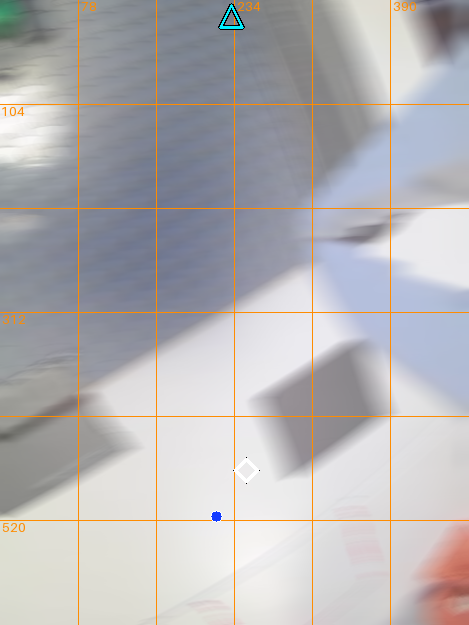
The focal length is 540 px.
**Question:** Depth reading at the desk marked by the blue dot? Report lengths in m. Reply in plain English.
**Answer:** From the lens, the desk marked by the blue dot is about 0.222 m away.

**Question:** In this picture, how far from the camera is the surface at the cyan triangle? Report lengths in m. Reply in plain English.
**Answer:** The image puts the surface at the cyan triangle at a depth of 0.182 m.

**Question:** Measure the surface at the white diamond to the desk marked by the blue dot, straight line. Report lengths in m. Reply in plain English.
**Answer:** Taking depth into account, the surface at the white diamond and the desk marked by the blue dot are 0.027 m apart.

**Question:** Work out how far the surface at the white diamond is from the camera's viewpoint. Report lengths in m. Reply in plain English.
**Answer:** The range from the camera to the surface at the white diamond is 0.224 m.

